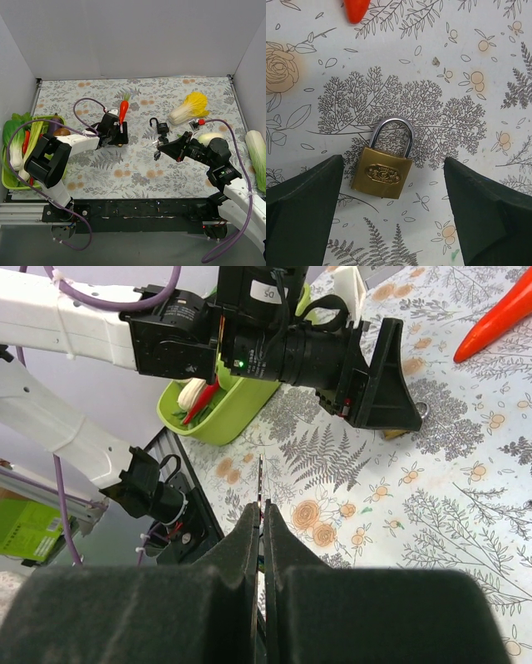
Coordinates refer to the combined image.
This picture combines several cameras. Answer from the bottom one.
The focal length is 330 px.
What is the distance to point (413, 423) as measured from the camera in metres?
0.338

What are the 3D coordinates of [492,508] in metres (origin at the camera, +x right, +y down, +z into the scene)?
(0.199, 0.035, 0.284)

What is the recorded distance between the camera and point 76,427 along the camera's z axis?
42.2 cm

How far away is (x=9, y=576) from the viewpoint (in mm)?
717

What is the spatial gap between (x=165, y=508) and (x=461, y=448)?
43.0 centimetres

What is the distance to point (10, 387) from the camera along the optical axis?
35.8 cm

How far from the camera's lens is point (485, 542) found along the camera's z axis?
0.274 metres

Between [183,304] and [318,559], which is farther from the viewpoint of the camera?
[183,304]

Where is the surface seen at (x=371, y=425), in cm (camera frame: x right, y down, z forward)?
(10.4, -4.3, 32.2)

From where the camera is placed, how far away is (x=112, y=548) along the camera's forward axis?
0.688 meters

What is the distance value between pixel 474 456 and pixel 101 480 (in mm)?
464

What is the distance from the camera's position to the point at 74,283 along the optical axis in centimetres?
28.8

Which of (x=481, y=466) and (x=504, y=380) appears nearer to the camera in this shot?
(x=481, y=466)

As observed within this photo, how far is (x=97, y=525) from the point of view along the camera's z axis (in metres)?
0.798

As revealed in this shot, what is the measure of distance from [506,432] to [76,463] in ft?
1.665

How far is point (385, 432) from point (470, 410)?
89 millimetres

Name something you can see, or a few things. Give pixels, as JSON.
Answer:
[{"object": "key", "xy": [260, 484]}]

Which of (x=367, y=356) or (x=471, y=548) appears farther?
(x=367, y=356)
